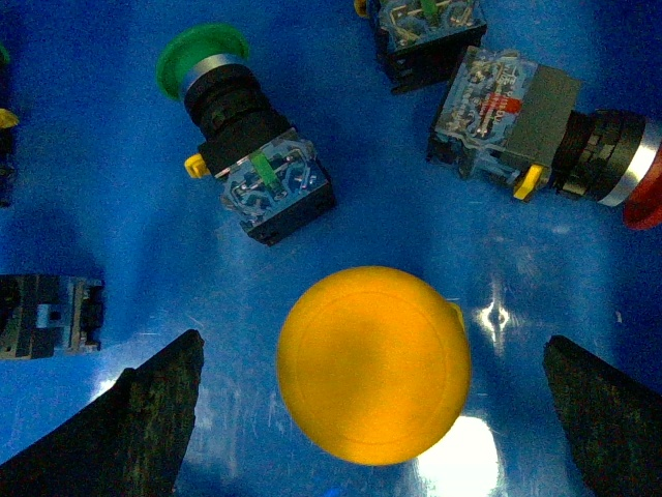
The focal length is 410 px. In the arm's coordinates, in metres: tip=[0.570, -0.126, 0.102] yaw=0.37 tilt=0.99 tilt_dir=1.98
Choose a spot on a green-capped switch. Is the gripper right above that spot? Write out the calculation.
Green-capped switch: at (237, 135)
Going straight down, the gripper lands at: (366, 339)
Gap right in the picture ≈ -0.042 m
Gap up in the picture ≈ 0.073 m
Picture right, in the arm's axes = (cos(yaw), sin(yaw)) = (cos(0.37), sin(0.37)) = (0.932, 0.362)
Picture up, in the arm's axes = (-sin(yaw), cos(yaw)) = (-0.362, 0.932)
Move = gap right · picture right + gap up · picture up = -0.042 · (0.932, 0.362) + 0.073 · (-0.362, 0.932) = (-0.066, 0.053) m
Goal = tip + move = (0.570, -0.126) + (-0.066, 0.053) = (0.504, -0.073) m
Length of the move = √((-0.066)² + 0.053²) = 0.085 m
Lined up (within 0.02 m)? 0.085 ≥ 0.02, so no
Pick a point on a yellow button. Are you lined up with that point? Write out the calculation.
Yellow button: at (372, 378)
Going straight down, the gripper lands at: (366, 339)
Gap right in the picture ≈ 0.000 m
Gap up in the picture ≈ -0.013 m
Picture right, in the arm's axes = (cos(yaw), sin(yaw)) = (cos(0.37), sin(0.37)) = (0.932, 0.362)
Picture up, in the arm's axes = (-sin(yaw), cos(yaw)) = (-0.362, 0.932)
Move = gap right · picture right + gap up · picture up = 0.000 · (0.932, 0.362) + (-0.013) · (-0.362, 0.932) = (0.005, -0.012) m
Goal = tip + move = (0.570, -0.126) + (0.005, -0.012) = (0.575, -0.138) m
Length of the move = √(0.005² + (-0.012)²) = 0.013 m
Lined up (within 0.02 m)? 0.013 < 0.02, so yes
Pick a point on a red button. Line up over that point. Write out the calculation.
Red button: at (517, 113)
Going straight down, the gripper lands at: (366, 339)
Gap right in the picture ≈ 0.051 m
Gap up in the picture ≈ 0.074 m
Picture right, in the arm's axes = (cos(yaw), sin(yaw)) = (cos(0.37), sin(0.37)) = (0.932, 0.362)
Picture up, in the arm's axes = (-sin(yaw), cos(yaw)) = (-0.362, 0.932)
Move = gap right · picture right + gap up · picture up = 0.051 · (0.932, 0.362) + 0.074 · (-0.362, 0.932) = (0.021, 0.087) m
Goal = tip + move = (0.570, -0.126) + (0.021, 0.087) = (0.591, -0.039) m
Length of the move = √(0.021² + 0.087²) = 0.089 m
Lined up to begin with (within 0.02 m)? 0.089 ≥ 0.02, so no
